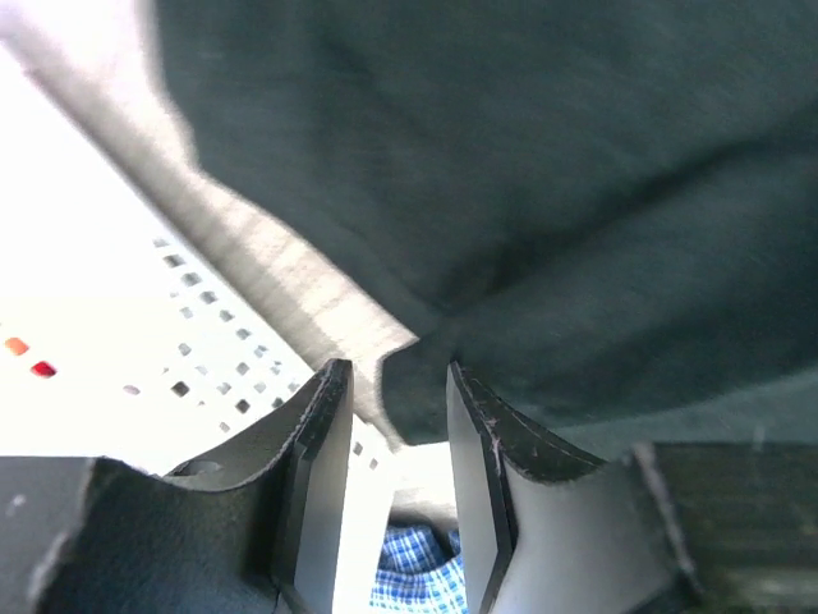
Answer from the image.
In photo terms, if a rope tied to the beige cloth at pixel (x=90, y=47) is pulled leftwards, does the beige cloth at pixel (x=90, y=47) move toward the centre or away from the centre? Away from the centre
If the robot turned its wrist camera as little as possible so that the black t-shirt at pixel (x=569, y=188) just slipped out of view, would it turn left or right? Left
